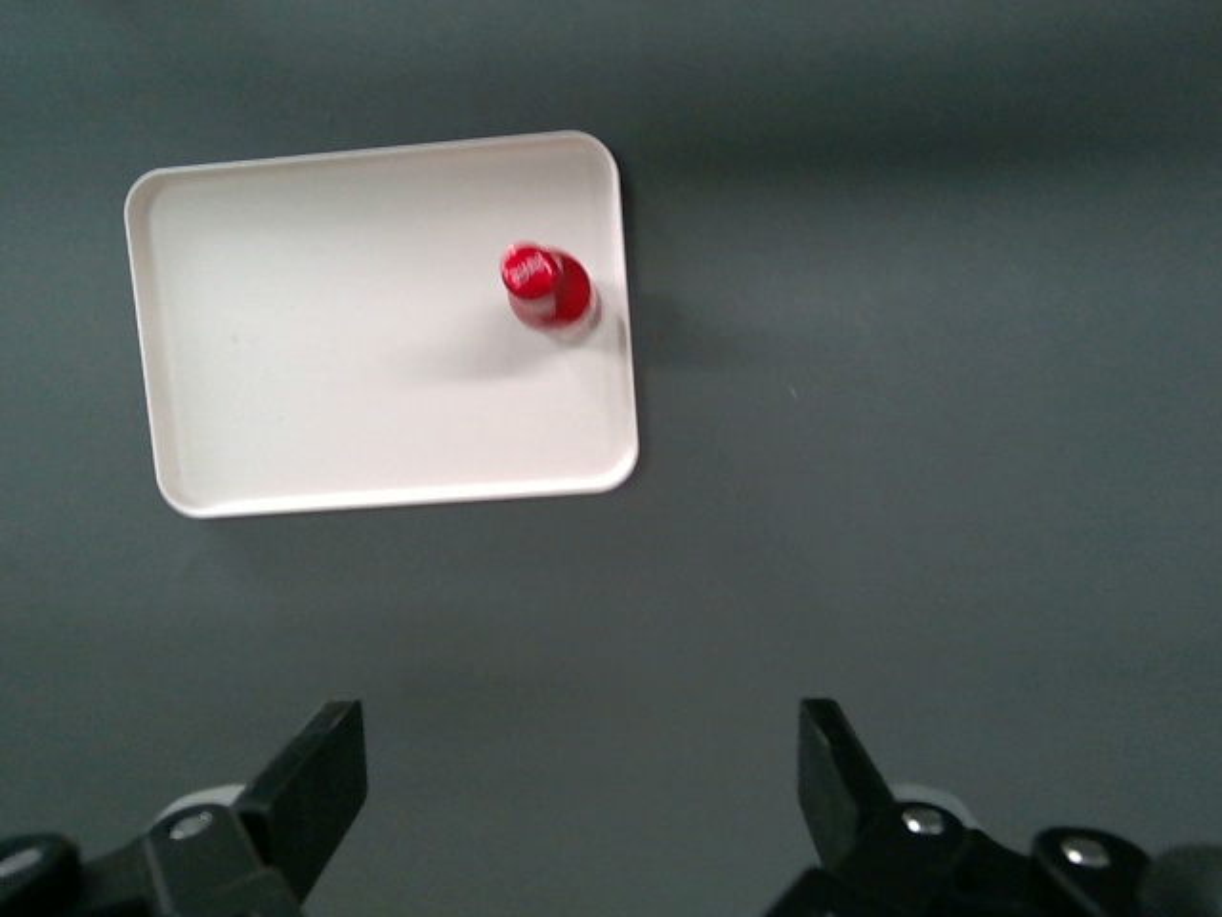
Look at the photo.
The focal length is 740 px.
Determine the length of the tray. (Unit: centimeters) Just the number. 38.0
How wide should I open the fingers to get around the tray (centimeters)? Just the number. 27.0
